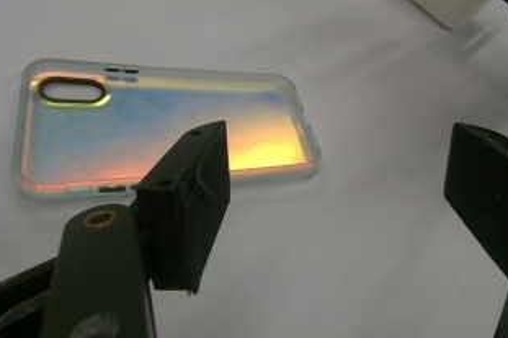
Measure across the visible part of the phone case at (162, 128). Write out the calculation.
True span ≈ 15.5 cm
Endpoints: (18, 128), (311, 128)
Span in pixels = 311 - 18 = 293 px
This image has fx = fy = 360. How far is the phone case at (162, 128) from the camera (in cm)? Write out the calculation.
Distance from the camera = focal length × true span / span in pixels = 360 × 15.5 / 293 = 19.0 cm
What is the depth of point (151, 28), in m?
0.234
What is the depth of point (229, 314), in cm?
15.4
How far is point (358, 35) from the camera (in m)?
0.325
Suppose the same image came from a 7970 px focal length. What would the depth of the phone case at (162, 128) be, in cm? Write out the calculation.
Distance from the camera = focal length × true span / span in pixels = 7970 × 15.5 / 293 = 421.6 cm
